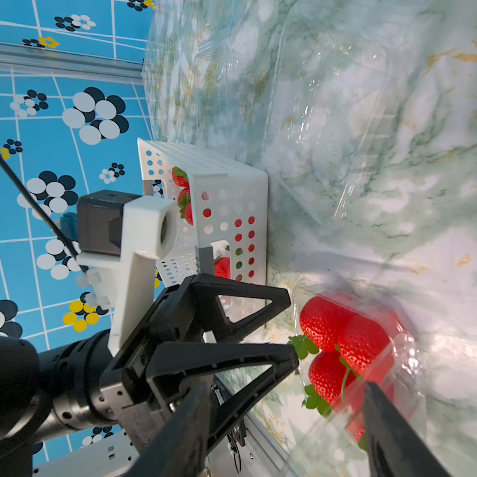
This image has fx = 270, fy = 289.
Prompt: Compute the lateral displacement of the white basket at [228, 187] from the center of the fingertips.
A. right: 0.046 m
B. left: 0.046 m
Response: B

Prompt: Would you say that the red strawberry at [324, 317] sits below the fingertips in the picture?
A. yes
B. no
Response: B

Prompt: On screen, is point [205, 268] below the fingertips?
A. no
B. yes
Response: A

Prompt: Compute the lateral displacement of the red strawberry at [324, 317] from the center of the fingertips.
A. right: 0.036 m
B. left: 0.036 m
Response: A

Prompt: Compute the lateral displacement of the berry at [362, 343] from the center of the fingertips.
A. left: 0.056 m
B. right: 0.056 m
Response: B

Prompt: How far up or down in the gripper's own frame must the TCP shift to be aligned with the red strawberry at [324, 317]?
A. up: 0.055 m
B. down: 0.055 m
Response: B

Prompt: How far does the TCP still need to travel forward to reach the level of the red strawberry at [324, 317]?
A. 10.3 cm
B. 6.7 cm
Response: A

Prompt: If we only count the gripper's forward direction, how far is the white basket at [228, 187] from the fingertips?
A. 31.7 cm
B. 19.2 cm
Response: B

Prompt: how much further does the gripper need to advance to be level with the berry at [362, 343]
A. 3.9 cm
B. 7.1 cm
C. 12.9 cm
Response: B

